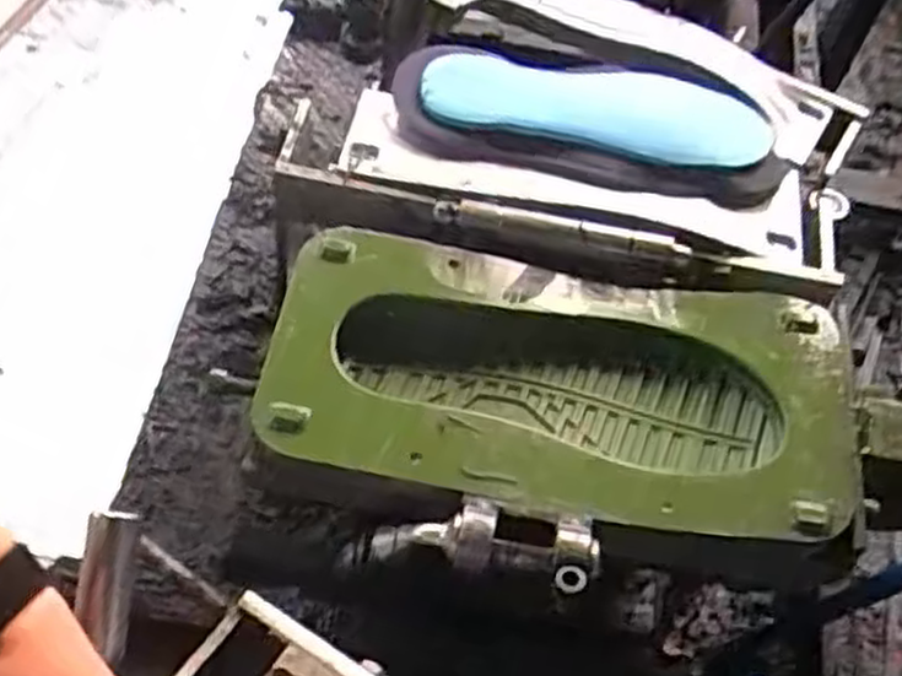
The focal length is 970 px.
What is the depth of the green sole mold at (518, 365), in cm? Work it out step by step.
Opposite edges: (269, 342), (854, 433)
Real size ≈ 34.7 cm
Size in the image = √((854 − 269)² + (433 − 342)²) = 592 px
Depth = focal length × real size / size in the image = 970 × 34.7 / 592 = 56.9 cm
